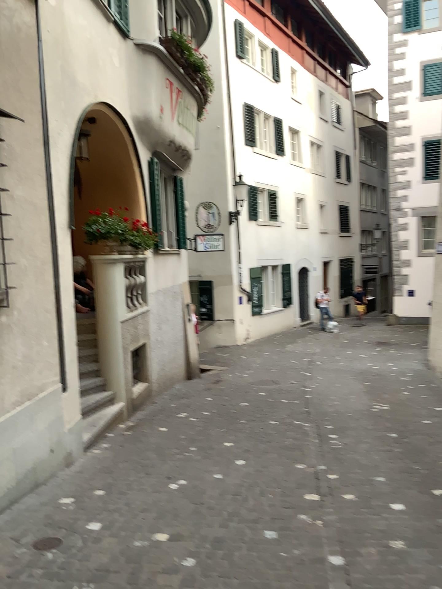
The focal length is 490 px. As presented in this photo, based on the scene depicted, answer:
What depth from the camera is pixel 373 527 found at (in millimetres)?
3420

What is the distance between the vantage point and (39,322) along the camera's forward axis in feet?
14.3

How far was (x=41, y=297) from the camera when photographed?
4422mm

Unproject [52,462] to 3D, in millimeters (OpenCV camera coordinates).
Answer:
(-1537, 1545, 4477)

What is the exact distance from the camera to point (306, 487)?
164 inches

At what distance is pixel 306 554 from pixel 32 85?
13.7ft

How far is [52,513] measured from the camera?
3.64 m

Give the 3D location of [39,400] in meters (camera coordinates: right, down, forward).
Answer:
(-1.59, 0.94, 4.29)

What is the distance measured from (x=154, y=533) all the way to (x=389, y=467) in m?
2.38

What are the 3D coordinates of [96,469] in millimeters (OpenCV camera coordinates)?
(-1157, 1633, 4547)

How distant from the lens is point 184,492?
13.3 feet

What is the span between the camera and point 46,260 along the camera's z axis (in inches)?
178

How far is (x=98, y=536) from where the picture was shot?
3287 mm

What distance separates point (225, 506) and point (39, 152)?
3.33 m

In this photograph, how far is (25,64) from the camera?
4129mm
